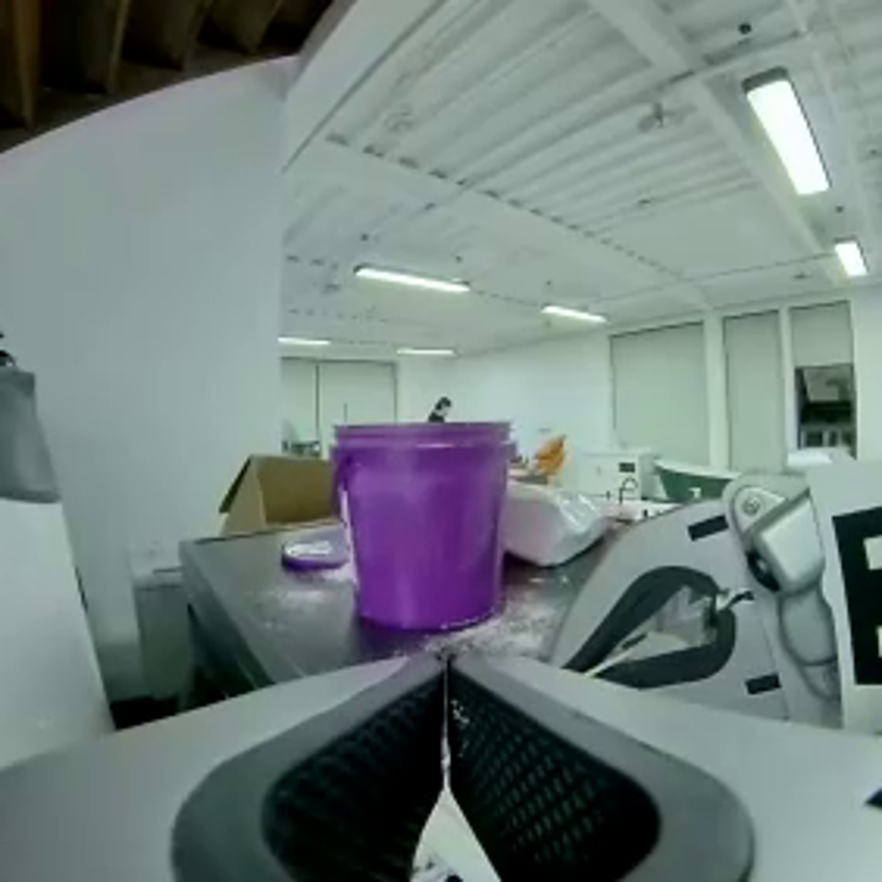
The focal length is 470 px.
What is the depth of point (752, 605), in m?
0.143
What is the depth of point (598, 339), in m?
5.470
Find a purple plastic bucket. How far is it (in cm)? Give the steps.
Pixel: (423, 527)
Edge pixels: (353, 532), (503, 522)
Size in the image = sqrt((503 - 353)^2 + (532 - 522)^2) = 150 px
Actual size: about 12.3 cm
Distance = focal length * actual size / size in the image = 470 * 12.3 / 150 = 38.5 cm
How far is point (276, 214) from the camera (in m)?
1.769
